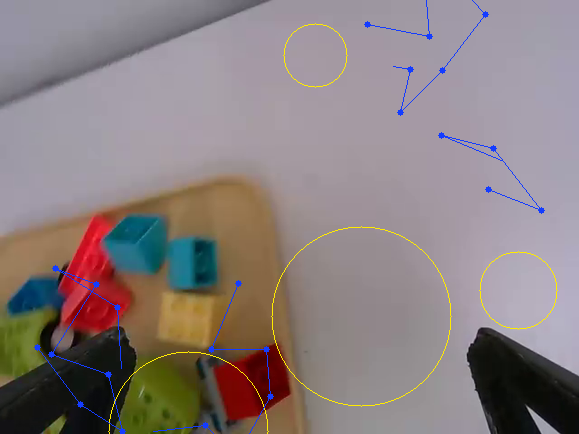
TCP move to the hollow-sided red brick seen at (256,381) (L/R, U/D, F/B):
2.4 cm to the left, 9.9 cm down, 7.1 cm forward
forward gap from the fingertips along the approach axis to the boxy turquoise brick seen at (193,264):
11.7 cm
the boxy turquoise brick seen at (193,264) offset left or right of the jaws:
6.6 cm to the left
